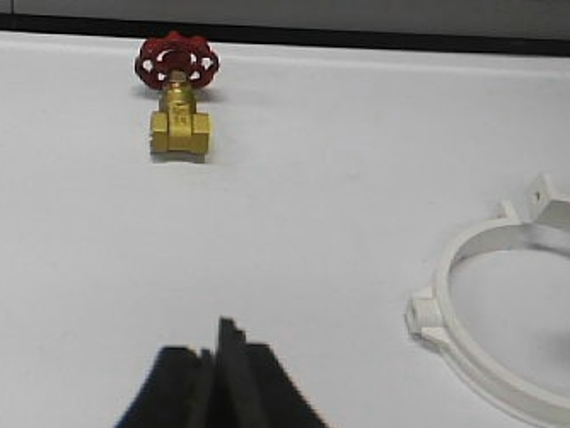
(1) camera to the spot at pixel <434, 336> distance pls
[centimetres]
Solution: ~41.8 centimetres
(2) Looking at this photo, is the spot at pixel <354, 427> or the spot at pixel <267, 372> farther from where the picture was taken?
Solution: The spot at pixel <354, 427>
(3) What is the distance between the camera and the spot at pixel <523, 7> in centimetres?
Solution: ~60.0 centimetres
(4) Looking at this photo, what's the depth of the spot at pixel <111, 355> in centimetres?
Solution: ~39.0 centimetres
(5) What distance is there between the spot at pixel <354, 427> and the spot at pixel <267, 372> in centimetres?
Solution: ~28.5 centimetres
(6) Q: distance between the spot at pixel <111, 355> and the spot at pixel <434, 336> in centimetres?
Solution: ~15.7 centimetres
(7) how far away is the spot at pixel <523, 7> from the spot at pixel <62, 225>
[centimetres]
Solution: ~35.8 centimetres
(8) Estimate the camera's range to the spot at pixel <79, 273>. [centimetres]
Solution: ~42.0 centimetres
